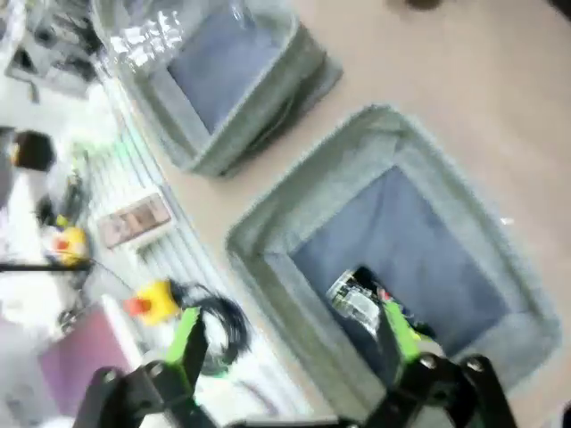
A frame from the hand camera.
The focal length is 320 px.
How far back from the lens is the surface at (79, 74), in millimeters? 1802
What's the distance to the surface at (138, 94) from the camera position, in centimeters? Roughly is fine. 42
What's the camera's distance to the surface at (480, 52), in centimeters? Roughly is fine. 30
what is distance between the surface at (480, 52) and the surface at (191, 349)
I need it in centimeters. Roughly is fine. 41
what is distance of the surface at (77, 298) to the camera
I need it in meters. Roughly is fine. 0.72
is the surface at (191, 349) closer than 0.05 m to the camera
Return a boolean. False
